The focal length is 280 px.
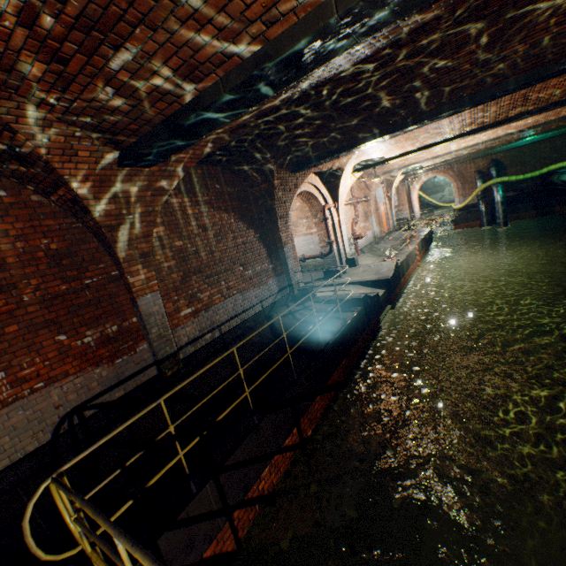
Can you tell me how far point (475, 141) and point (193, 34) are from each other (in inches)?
606

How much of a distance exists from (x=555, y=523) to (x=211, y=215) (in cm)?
1097

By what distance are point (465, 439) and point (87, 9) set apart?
12.3 metres

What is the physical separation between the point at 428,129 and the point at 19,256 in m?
10.9

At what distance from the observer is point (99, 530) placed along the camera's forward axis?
8.68 feet

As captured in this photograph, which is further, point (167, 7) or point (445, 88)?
point (445, 88)

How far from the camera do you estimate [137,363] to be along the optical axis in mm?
5258

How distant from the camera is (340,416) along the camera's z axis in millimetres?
6859

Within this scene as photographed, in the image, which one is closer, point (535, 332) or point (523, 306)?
point (535, 332)

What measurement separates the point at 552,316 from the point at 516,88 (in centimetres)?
1550

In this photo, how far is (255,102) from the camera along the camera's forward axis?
3246mm

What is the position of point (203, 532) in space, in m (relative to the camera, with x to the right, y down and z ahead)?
(-0.97, 3.05, 3.45)

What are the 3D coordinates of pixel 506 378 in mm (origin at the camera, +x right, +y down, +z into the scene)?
(9093, 3871, 11523)

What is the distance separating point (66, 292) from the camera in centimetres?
447

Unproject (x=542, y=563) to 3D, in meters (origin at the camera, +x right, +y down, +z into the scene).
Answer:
(5.56, 6.02, 6.06)

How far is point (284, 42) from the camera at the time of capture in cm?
243

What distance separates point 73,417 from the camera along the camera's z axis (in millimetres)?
4398

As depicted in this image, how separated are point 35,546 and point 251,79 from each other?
446 centimetres

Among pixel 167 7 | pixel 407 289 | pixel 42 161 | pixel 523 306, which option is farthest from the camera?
pixel 523 306

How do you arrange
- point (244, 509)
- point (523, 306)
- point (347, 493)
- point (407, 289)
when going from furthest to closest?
point (523, 306)
point (407, 289)
point (347, 493)
point (244, 509)

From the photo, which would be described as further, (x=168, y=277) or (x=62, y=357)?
(x=168, y=277)

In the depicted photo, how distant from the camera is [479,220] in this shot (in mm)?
23656

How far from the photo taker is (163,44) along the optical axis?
240cm
